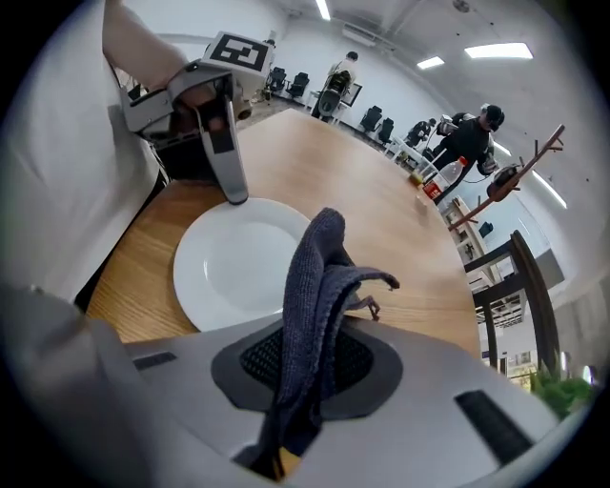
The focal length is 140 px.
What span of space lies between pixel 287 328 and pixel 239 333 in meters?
0.026

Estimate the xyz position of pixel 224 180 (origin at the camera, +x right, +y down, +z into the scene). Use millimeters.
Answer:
(-80, -58, 121)

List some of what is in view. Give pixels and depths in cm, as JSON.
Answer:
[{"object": "round white plate", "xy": [239, 262], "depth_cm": 13.2}, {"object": "dark blue cloth", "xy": [318, 305], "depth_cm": 7.9}, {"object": "cup", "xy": [416, 178], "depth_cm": 51.8}]

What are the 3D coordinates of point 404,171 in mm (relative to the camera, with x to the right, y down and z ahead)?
(481, -352, 598)

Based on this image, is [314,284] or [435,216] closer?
[314,284]

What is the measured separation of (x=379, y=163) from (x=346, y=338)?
1.926 ft

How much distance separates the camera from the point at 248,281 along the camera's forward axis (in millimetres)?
126

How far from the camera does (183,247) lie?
0.113 m

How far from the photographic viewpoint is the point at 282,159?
248mm

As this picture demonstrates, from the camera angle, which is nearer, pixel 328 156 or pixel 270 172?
pixel 270 172

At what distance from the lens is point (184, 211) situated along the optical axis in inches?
5.28

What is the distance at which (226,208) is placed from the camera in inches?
5.80

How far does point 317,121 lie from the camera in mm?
498

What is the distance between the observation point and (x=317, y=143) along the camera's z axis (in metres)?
0.352

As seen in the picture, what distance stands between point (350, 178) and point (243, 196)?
0.247 m

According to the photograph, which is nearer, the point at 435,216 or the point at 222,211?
the point at 222,211

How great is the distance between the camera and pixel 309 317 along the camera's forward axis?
0.243 ft

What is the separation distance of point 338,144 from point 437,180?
363 millimetres
